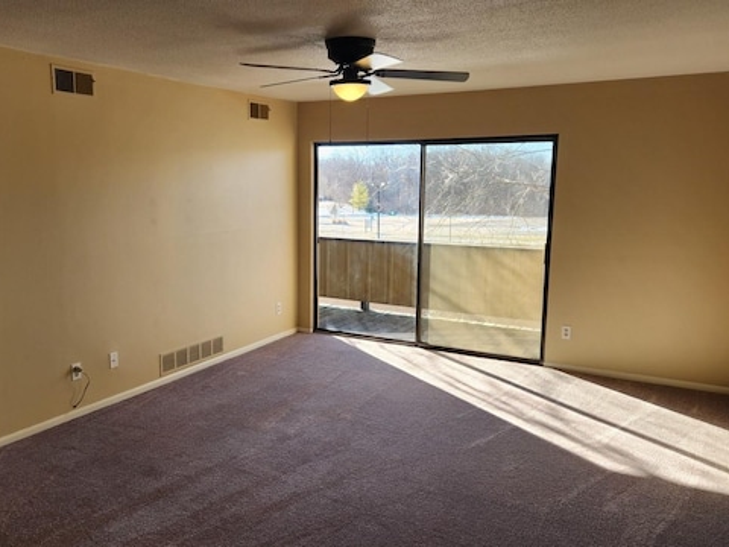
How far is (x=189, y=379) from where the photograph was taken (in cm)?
494

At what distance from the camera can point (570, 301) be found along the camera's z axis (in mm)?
5233

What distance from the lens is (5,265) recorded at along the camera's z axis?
3.58 m

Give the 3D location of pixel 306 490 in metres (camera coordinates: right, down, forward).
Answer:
(-0.32, 1.19, 3.19)

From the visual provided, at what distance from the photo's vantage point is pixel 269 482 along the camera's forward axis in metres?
3.27

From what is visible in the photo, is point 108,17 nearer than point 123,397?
Yes

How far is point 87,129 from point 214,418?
223 centimetres

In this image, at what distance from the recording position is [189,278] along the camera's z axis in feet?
16.4

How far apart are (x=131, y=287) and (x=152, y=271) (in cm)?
24

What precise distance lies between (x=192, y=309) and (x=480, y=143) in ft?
9.99

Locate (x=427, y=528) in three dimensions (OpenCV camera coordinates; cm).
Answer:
(31, 126, 288)

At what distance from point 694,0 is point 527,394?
9.93 feet

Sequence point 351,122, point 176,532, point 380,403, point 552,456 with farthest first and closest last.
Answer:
point 351,122 > point 380,403 > point 552,456 > point 176,532

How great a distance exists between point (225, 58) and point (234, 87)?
1300 mm

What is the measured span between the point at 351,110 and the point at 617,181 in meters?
2.62

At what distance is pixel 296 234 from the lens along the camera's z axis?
642 cm

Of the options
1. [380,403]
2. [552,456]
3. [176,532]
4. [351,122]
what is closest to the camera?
[176,532]

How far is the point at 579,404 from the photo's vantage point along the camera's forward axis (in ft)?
14.8

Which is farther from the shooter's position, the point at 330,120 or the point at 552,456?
the point at 330,120

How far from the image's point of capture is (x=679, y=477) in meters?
3.41

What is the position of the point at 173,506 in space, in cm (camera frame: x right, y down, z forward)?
(-99, 121, 300)

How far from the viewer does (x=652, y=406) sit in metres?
4.49
